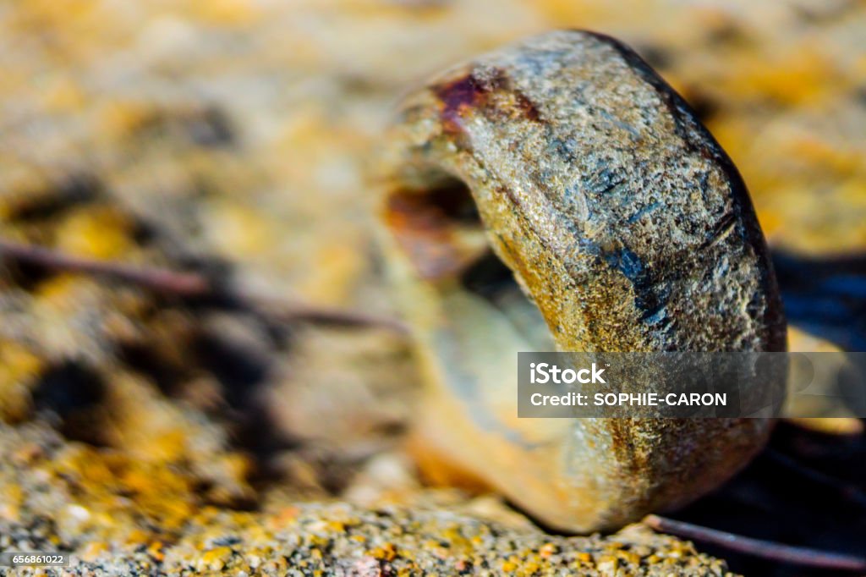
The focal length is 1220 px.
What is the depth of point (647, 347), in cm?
7.6
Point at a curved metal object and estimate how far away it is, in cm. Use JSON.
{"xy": [578, 263], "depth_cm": 7.5}
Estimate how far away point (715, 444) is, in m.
0.080
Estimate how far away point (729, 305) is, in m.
0.077
